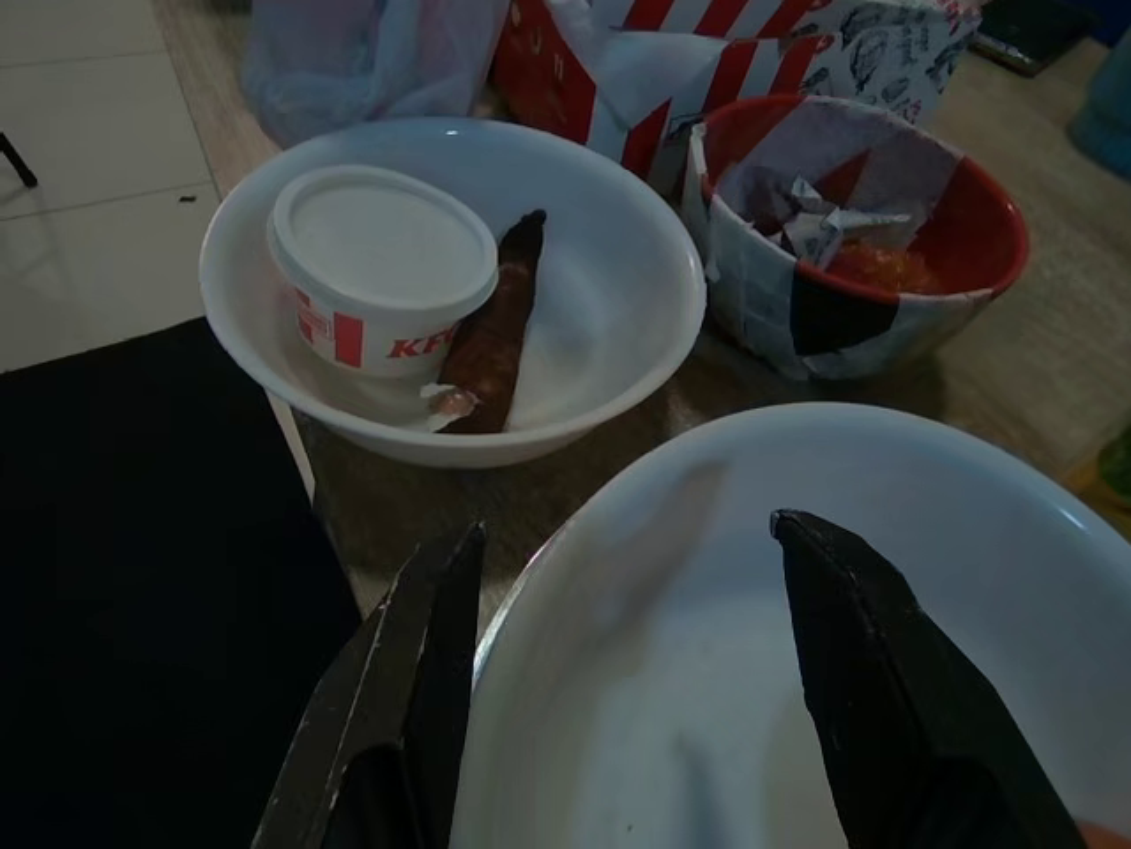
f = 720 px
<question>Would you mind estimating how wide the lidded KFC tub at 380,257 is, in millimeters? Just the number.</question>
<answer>58</answer>
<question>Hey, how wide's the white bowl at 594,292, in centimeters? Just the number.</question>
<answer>14.0</answer>
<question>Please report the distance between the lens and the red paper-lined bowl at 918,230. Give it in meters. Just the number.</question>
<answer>0.282</answer>
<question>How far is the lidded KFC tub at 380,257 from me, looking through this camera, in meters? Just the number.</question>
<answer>0.203</answer>
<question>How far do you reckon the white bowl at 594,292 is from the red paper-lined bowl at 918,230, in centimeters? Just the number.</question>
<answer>13.7</answer>
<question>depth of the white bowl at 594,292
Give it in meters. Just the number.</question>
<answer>0.252</answer>
